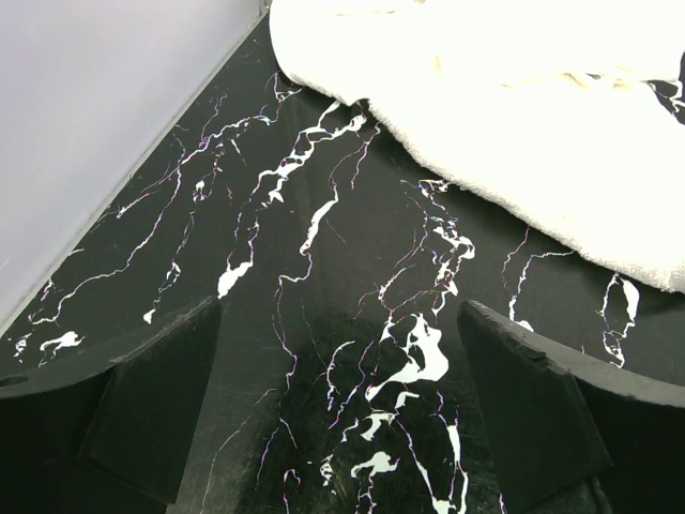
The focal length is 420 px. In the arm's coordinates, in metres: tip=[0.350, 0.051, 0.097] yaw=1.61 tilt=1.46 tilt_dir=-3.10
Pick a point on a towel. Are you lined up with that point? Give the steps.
Towel: pixel (524, 101)
Going straight down, the gripper lands at: (344, 389)
Offset right in the picture: about 0.133 m
Offset up in the picture: about 0.201 m
Picture right, in the arm's axes = (cos(yaw), sin(yaw)) = (cos(1.61), sin(1.61)) = (-0.039, 0.999)
Picture up, in the arm's axes = (-sin(yaw), cos(yaw)) = (-0.999, -0.039)
Move = offset right * picture right + offset up * picture up = 0.133 * (-0.039, 0.999) + 0.201 * (-0.999, -0.039) = (-0.206, 0.125) m
Goal = tip + move = (0.350, 0.051) + (-0.206, 0.125) = (0.144, 0.176) m
Length of the move = sqrt((-0.206)^2 + 0.125^2) = 0.241 m
Lined up (within 0.02 m)? 0.241 >= 0.02, so no
